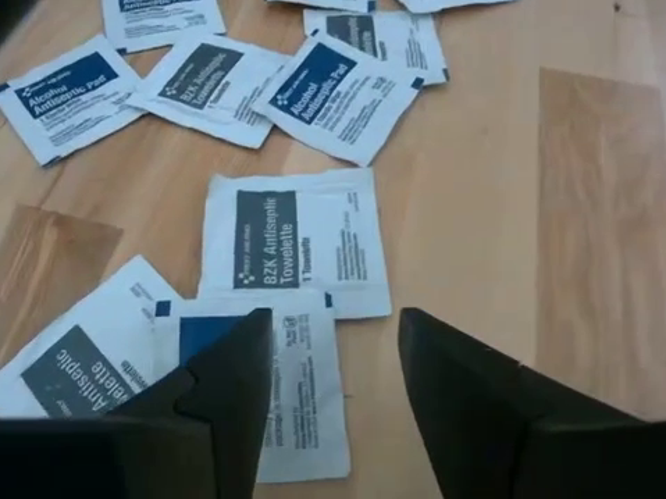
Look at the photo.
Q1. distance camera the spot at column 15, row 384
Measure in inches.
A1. 4.5 inches

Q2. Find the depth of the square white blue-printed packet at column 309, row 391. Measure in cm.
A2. 11.8 centimeters

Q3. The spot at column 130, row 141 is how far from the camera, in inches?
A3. 6.2 inches

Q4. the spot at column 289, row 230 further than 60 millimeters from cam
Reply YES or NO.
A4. YES

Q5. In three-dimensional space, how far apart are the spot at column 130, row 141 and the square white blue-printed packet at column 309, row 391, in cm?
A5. 10.9 centimeters

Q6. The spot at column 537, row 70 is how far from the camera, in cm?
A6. 18.7 centimeters

